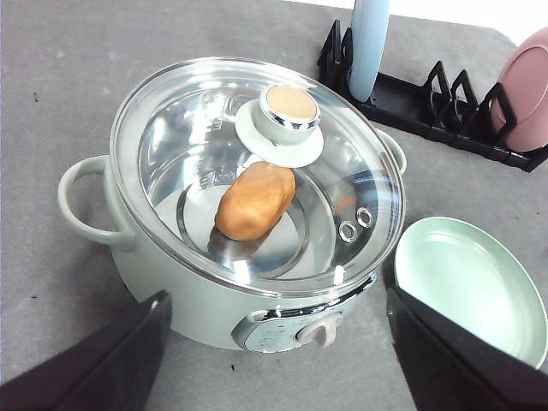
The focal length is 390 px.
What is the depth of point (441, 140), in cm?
65.9
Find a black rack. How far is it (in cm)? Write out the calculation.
Location: (421, 110)
Edges: (422, 135), (445, 75)
Size in pixels = √((445 − 422)² + (135 − 75)²) = 64 px
Real size ≈ 10.8 cm
Depth = focal length × real size ÷ size in pixels = 390 × 10.8 ÷ 64 = 65.8 cm
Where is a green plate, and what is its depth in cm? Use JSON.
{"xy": [451, 265], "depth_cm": 50.1}
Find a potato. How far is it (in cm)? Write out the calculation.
Location: (253, 205)
Edges: (233, 183), (278, 219)
Size in pixels = √((278 − 233)² + (219 − 183)²) = 58 px
Real size ≈ 5.3 cm
Depth = focal length × real size ÷ size in pixels = 390 × 5.3 ÷ 58 = 35.6 cm
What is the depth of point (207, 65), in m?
0.35
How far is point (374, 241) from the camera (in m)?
0.31
